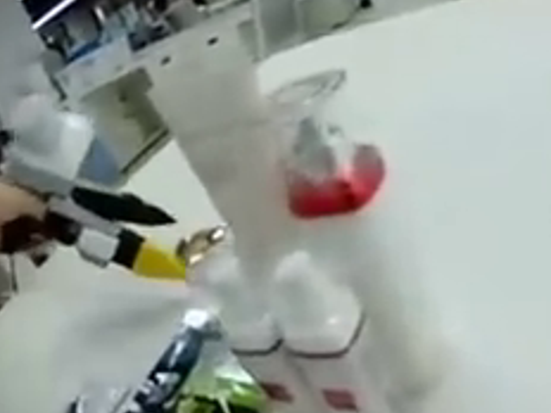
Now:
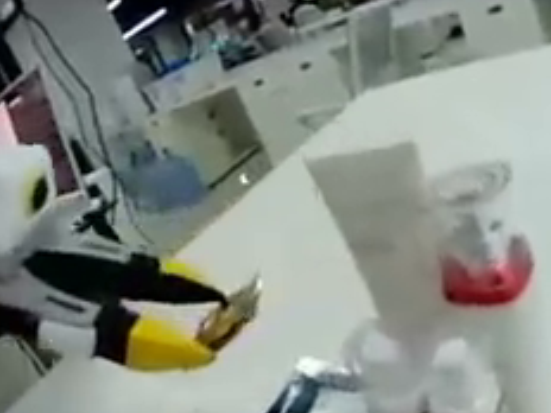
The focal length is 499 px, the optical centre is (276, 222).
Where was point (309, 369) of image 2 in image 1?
[196, 320]
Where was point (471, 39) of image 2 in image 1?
[378, 6]
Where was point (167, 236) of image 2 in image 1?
hidden
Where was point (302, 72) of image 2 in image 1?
[209, 47]
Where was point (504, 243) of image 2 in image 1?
[350, 150]
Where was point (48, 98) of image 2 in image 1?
out of view
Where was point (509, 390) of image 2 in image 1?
[369, 307]
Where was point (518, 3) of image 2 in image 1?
out of view
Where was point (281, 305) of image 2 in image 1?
hidden
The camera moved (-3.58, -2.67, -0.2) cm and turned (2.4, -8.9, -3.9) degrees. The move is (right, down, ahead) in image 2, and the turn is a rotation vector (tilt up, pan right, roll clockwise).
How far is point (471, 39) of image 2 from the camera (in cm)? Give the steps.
Match in image 1: (378, 6)
Lens distortion: too large to triangulate
Depth ≈ 216.3 cm
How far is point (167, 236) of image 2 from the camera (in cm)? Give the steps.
Match in image 1: hidden, so can't triangulate
Depth ≈ 340.8 cm
